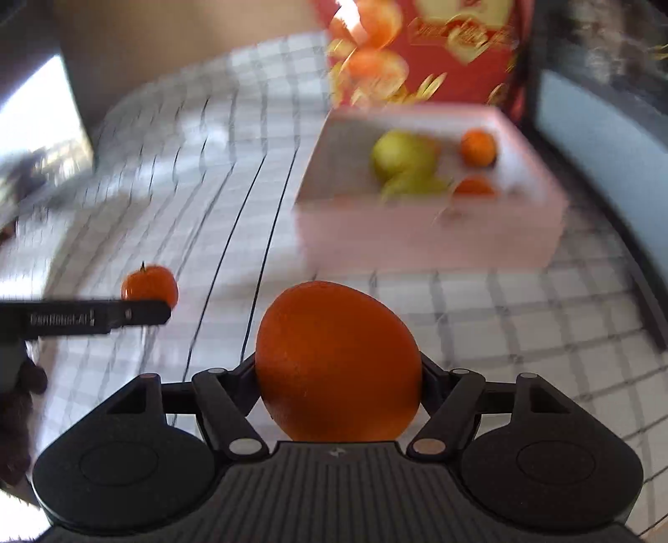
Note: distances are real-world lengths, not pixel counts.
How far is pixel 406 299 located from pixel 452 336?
0.04 m

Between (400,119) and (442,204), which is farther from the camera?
(400,119)

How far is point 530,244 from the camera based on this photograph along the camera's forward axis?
205 millimetres

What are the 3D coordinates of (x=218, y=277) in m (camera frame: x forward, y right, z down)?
(0.268, -0.107, -0.003)

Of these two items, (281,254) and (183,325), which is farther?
(281,254)

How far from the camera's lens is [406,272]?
0.24 m

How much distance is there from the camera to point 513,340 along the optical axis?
0.606ft

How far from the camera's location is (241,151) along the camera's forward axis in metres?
0.41

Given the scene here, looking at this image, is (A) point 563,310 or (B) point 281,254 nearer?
(A) point 563,310

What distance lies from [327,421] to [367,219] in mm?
147

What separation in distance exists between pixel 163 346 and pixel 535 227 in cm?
30.6

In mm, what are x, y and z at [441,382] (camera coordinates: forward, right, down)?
(96, 34, 33)

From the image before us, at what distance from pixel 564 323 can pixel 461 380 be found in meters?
0.16

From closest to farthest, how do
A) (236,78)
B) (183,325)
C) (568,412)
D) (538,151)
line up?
(568,412)
(183,325)
(538,151)
(236,78)

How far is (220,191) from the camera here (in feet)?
1.23

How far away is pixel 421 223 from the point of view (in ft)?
0.68

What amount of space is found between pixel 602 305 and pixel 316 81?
45.9cm

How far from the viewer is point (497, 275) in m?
0.22

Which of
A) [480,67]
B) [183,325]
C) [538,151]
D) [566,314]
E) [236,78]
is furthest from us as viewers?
[236,78]

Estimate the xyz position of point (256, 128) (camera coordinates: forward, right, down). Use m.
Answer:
(0.400, -0.116, -0.220)

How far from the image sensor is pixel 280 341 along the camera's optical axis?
99 millimetres

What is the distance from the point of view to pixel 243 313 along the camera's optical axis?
0.24 meters

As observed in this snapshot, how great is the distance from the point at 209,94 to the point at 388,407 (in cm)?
52.4
